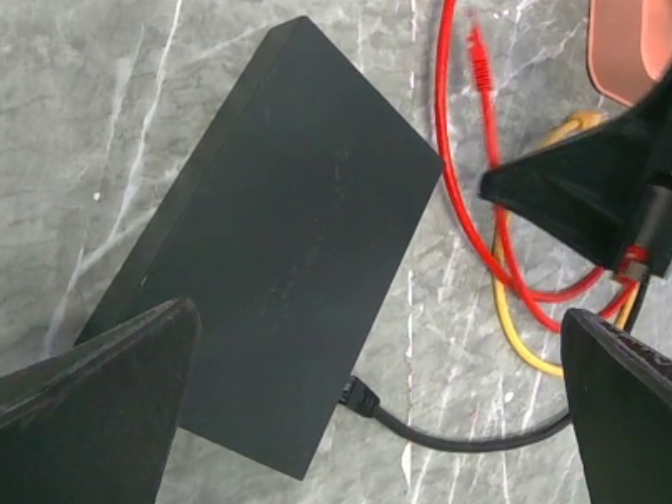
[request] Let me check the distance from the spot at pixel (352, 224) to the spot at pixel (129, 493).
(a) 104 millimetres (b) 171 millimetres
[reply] (b) 171 millimetres
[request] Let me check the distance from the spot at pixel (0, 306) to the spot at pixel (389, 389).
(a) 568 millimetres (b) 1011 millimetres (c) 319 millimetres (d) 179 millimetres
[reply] (d) 179 millimetres
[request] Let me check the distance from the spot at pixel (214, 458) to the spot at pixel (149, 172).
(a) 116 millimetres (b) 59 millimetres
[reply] (a) 116 millimetres
